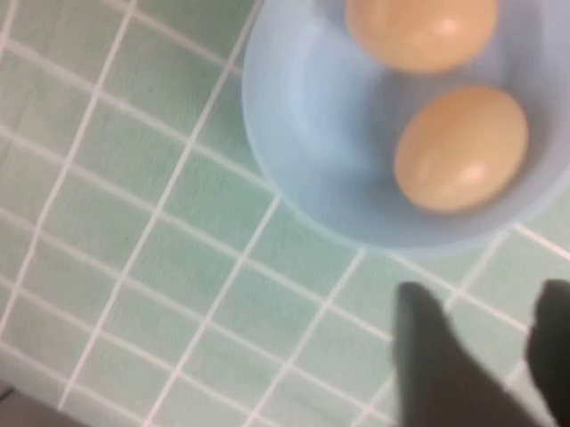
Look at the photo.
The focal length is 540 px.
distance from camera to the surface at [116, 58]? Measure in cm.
I'd say 24.3 centimeters.

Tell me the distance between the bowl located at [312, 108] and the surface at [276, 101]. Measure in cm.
Just about 2.1 centimeters.

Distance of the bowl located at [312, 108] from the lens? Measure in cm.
Maybe 23.3 centimeters.

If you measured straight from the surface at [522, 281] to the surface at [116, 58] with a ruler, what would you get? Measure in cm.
21.1 centimeters or so.

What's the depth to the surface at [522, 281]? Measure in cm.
That's 25.1 centimeters.

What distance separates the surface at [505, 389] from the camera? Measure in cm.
I'd say 26.8 centimeters.

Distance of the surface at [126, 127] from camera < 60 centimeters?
yes

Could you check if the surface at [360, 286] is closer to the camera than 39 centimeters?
yes

